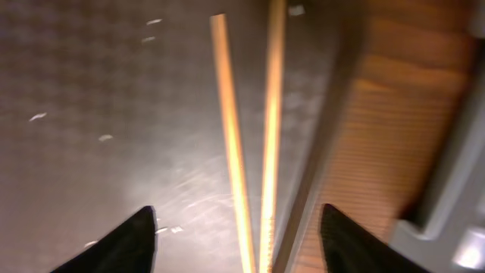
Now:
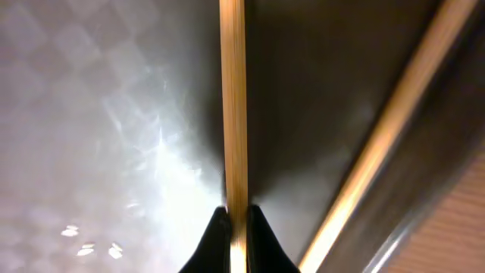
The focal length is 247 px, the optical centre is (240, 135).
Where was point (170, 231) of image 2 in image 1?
[206, 215]
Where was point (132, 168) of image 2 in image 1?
[186, 183]
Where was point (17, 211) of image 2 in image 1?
[128, 213]
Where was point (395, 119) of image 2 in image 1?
[304, 146]
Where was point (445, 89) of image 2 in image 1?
[322, 130]
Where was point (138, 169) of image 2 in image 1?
[189, 183]
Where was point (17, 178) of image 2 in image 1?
[130, 194]
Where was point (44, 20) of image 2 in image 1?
[149, 123]
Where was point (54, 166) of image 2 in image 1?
[148, 186]
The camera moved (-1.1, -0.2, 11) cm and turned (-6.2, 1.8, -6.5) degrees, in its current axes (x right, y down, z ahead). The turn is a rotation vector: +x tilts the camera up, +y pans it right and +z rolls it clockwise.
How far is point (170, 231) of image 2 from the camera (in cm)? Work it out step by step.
In image 1: (206, 215)
Lens distortion: small
With the camera's turn undone = (206, 215) rotated by (6.2, -1.8, 6.5) degrees = (192, 182)
Shift in y = 182 - 231 = -49 px
Pixels from centre = 182 - 135 = 47 px
Depth = (focal length * move down - pixels from centre * move ahead) / shift = (247 * (-0.2) - 47 * 11) / (-49) = (-49.4 - 517) / (-49) = -566.4 / (-49) = 11.6 cm
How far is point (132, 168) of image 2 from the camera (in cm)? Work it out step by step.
In image 1: (186, 183)
Lens distortion: small
With the camera's turn undone = (186, 183) rotated by (6.2, -1.8, 6.5) degrees = (175, 149)
Shift in x = 175 - 132 = 43 px
Pixels from centre = 175 - 240 = -65 px
Depth = (focal length * move right - pixels from centre * move ahead) / shift = (247 * (-1.1) - (-65) * 11) / 43 = (-271.7 - (-715)) / 43 = 443.3 / 43 = 10.3 cm
